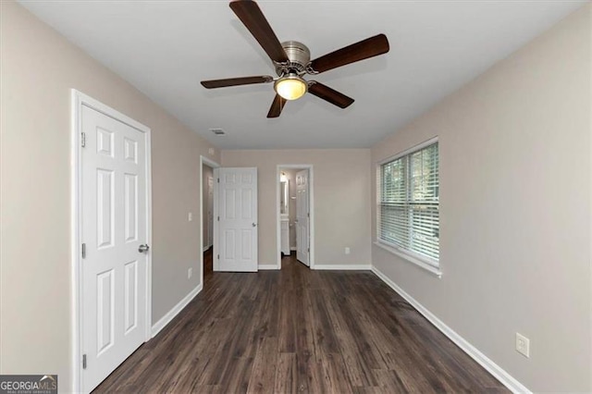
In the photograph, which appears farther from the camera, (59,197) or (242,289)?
(242,289)

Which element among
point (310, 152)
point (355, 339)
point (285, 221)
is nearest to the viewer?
point (355, 339)

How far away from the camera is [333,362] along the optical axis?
2039 mm

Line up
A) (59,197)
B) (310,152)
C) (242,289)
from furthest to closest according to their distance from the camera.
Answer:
(310,152) > (242,289) > (59,197)

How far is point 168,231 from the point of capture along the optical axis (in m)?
2.80

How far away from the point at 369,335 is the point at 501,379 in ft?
3.31

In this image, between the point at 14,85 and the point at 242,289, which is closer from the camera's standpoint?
the point at 14,85

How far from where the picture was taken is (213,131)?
353cm

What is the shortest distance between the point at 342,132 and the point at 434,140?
4.32ft

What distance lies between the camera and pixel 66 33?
4.96 feet

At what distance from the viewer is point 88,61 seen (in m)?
1.73

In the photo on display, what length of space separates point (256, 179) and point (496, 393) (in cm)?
405

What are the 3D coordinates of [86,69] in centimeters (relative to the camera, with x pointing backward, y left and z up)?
(-171, 145, 88)

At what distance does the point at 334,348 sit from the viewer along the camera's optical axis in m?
2.23

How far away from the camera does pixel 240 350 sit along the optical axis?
2.22 metres

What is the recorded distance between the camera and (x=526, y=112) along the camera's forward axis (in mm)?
1640

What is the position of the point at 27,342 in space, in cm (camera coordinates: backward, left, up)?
(-132, 143, -78)

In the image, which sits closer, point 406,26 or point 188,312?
point 406,26

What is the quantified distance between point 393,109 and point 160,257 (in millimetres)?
3012

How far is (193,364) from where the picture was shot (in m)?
2.03

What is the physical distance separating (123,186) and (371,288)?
345 cm

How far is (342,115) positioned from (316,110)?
1.18 ft

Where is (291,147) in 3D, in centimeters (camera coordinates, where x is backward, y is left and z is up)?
(-465, 8, 93)
